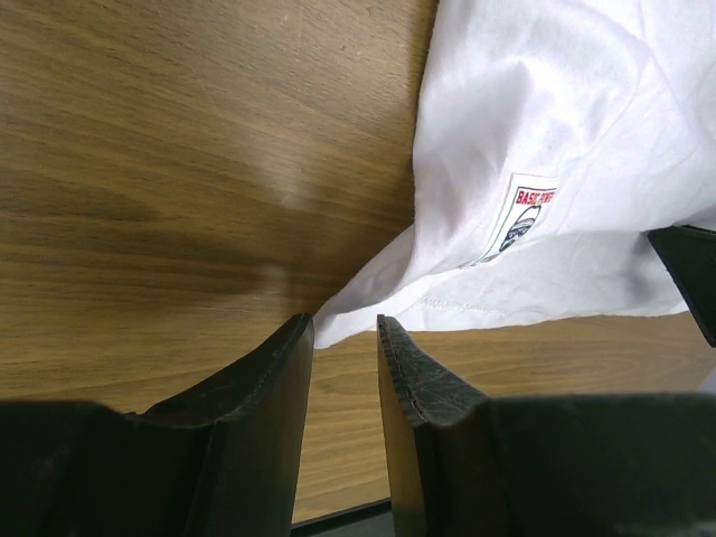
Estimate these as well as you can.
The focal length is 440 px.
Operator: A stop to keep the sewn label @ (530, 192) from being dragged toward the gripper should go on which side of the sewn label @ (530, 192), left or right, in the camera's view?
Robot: Left
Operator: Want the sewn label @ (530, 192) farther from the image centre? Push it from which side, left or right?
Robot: Left
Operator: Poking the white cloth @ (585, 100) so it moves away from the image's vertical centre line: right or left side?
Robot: Left
